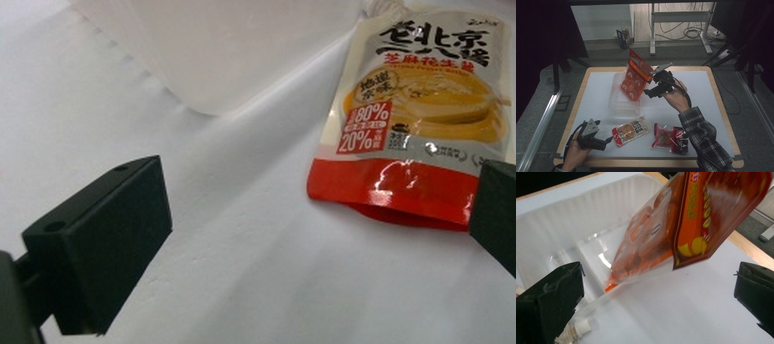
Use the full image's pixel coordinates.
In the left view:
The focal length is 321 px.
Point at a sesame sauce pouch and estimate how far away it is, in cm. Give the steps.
Location: (421, 111)
Opposite edges: (337, 87), (509, 142)
Span in pixels = sqrt((509 - 337)**2 + (142 - 87)**2) = 181 px
True span ~ 8.9 cm
Distance from the camera = focal length * true span / span in pixels = 321 * 8.9 / 181 = 15.8 cm
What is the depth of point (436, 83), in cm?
15.8
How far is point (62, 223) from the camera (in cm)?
6.0
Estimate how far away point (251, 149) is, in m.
0.170
